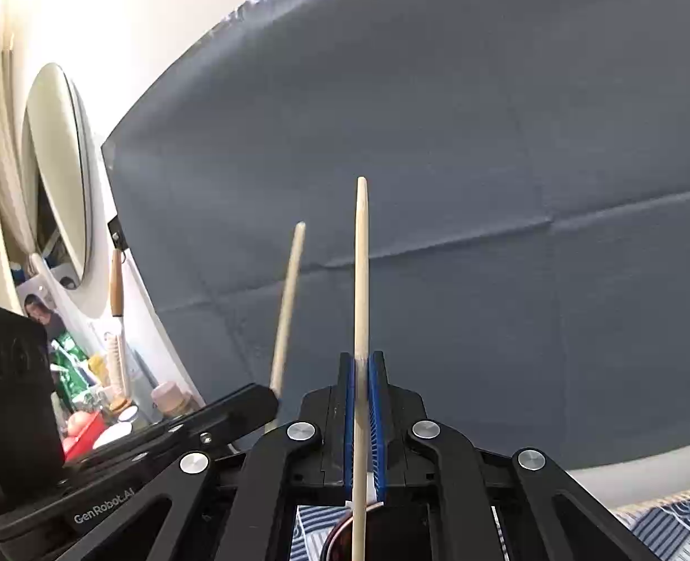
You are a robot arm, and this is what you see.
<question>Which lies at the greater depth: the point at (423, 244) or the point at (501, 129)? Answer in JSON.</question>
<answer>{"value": "point at (423, 244)"}</answer>
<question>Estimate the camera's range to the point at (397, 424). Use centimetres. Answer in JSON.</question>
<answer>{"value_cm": 8}</answer>
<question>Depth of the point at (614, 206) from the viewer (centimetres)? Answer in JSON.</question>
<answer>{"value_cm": 20}</answer>
